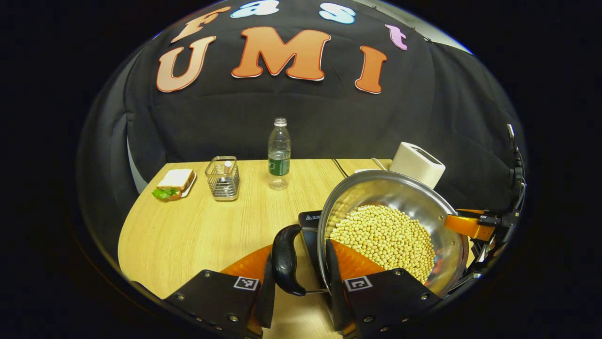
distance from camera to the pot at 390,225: 21.0 cm
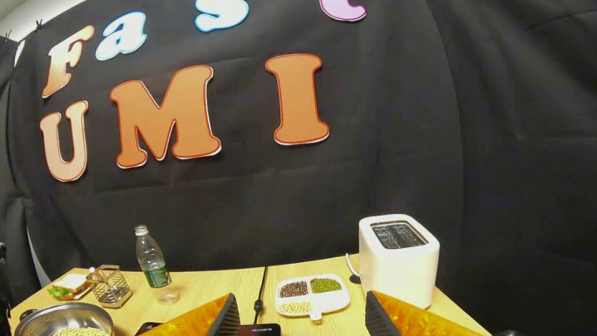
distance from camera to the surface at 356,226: 79.8 cm
